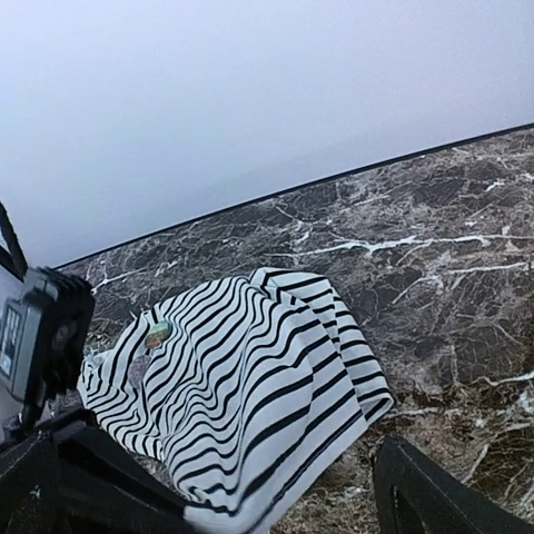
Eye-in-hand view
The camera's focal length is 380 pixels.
the fabric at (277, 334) forward offset from the fingertips along the gripper's axis = 26 cm.
required lateral move for the fabric = Right.
